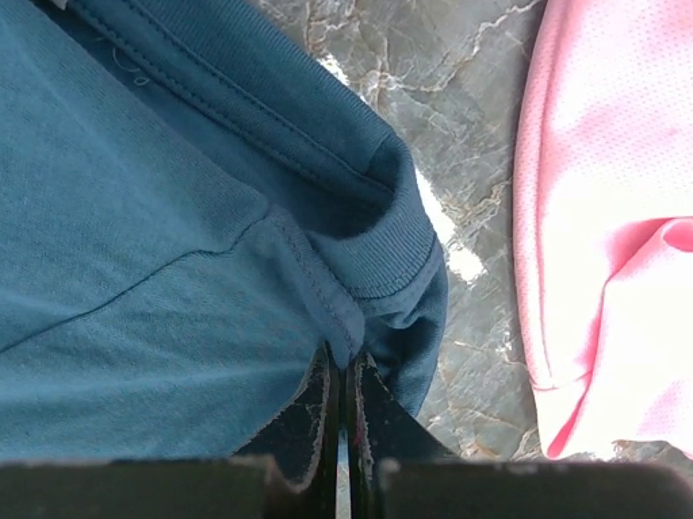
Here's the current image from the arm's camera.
Operator: What's the z-distance of the surface at column 35, row 298 from the camera? Answer in inches. Just the number.
Robot: 5.8
Operator: What's the z-distance of the teal t-shirt at column 85, row 231 from the camera? Answer in inches. Just the number.
Robot: 5.6
Operator: What's the z-distance of the surface at column 473, row 303 from the camera? Answer in inches. Just the number.
Robot: 6.6
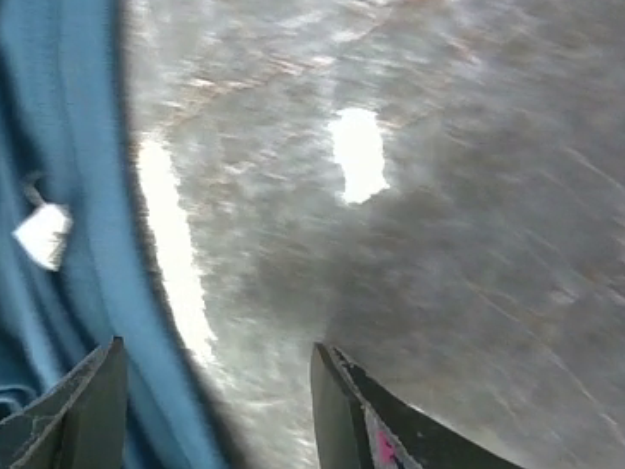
Operator: What's the z-distance of the surface at column 2, row 170 from the camera? Answer in inches. Just the number.
Robot: 6.4
Operator: What's the z-distance of the white tag at column 42, row 236 from the camera? Answer in inches. Just the number.
Robot: 6.4
Operator: What's the z-distance of the surface at column 538, row 344 from the camera? Answer in inches. Just the number.
Robot: 5.2
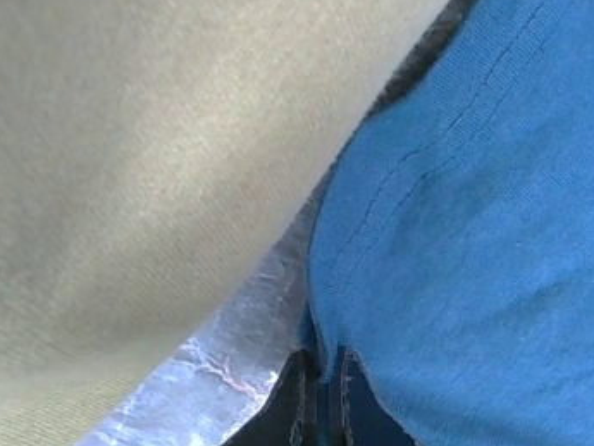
Operator: What's the z-distance of the checked cushion at column 31, row 93 from the camera? Answer in inches. Just the number.
Robot: 2.1
Operator: What's the z-distance of the surface at column 226, row 415 from the camera? Answer in inches. Just the number.
Robot: 6.1
Operator: What's the z-distance of the surface at column 570, row 80 from the camera? Answer in inches. Just the number.
Robot: 5.4
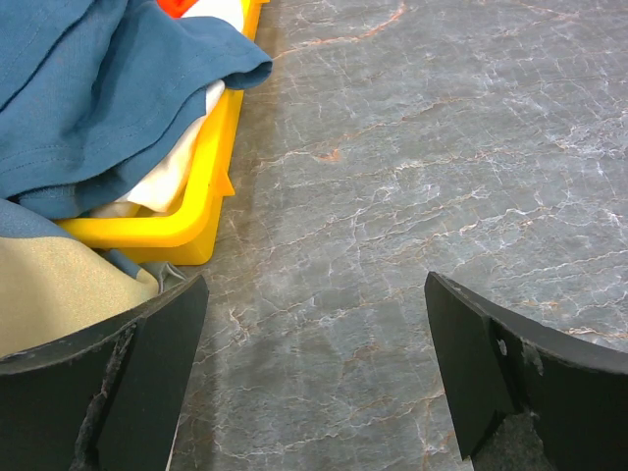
Operator: What's the z-distance of the surface at column 152, row 334 from the camera? Answer in inches. Just the number.
Robot: 4.0
Operator: What's the z-distance of the bin at column 197, row 201 from the camera? Answer in inches. Just the number.
Robot: 7.8
Operator: What's the z-distance of the surface at column 516, row 94 from the camera? Answer in inches. Just the number.
Robot: 12.3
